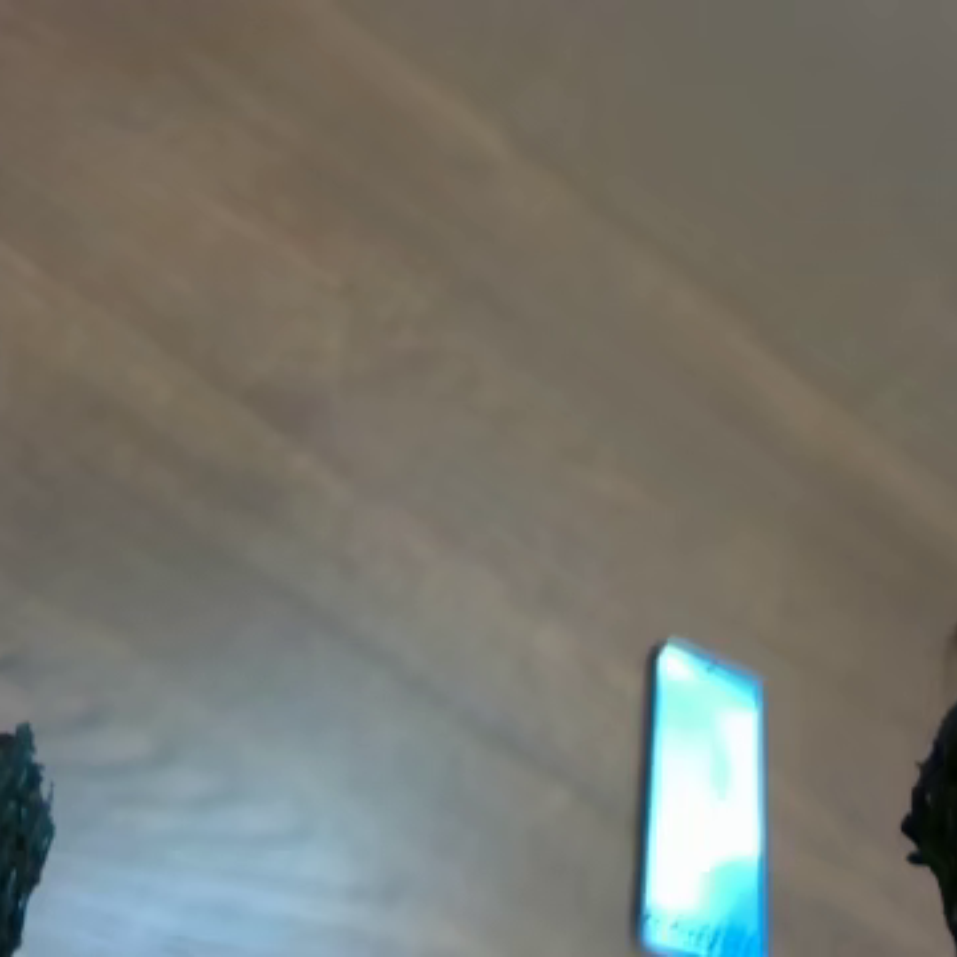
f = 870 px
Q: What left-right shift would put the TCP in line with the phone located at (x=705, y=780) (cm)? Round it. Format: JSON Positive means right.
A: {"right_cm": 13}
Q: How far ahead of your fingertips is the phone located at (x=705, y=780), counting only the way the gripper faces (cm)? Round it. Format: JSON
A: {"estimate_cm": 27}
